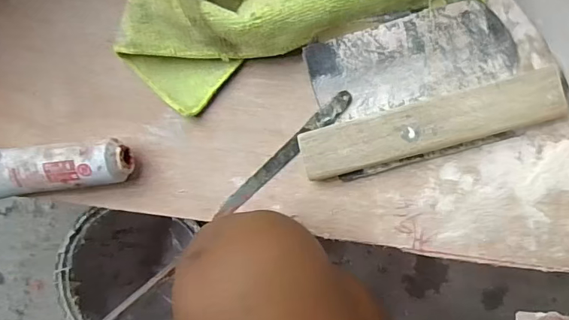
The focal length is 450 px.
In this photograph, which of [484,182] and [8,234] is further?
[8,234]

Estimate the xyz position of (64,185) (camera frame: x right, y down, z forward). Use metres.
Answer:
(-0.173, 0.021, 0.380)

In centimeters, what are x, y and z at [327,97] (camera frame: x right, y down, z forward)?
(3.5, -4.9, 36.2)

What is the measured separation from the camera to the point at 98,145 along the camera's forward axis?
14.68 inches

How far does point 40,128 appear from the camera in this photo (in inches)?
16.54

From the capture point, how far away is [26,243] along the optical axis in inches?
28.16

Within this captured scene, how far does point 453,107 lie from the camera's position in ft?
1.08

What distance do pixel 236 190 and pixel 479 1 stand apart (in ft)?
0.79

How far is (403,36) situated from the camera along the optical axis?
1.122 ft

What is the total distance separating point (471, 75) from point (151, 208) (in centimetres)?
28.4

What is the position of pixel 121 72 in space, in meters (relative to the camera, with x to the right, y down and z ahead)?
(-0.133, -0.071, 0.401)

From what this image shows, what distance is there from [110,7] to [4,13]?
0.10 m

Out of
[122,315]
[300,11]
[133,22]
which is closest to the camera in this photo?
[300,11]

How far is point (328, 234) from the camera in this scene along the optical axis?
0.36m

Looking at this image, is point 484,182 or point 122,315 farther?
point 122,315

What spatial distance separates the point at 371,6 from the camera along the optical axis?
339 mm

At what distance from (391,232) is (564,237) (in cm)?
13.4

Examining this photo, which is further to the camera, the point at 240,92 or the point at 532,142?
the point at 240,92

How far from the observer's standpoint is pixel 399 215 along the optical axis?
0.35 metres

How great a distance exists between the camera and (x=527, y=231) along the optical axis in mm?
331

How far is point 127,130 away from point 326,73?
0.18 metres

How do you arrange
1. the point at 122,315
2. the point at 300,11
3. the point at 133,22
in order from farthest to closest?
the point at 122,315, the point at 133,22, the point at 300,11

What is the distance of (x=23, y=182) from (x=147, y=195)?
9.3cm
